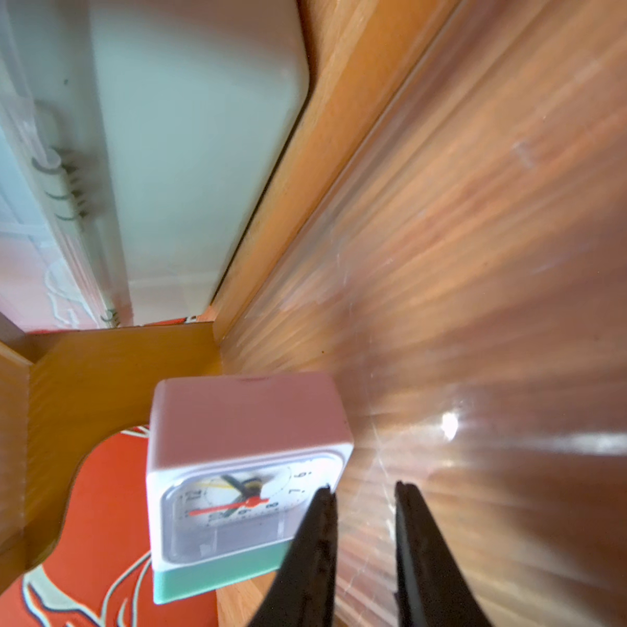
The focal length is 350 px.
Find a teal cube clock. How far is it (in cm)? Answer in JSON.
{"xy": [248, 438], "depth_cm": 12.9}
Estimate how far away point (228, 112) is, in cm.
15.6
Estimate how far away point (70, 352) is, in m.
0.268
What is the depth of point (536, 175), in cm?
7.7
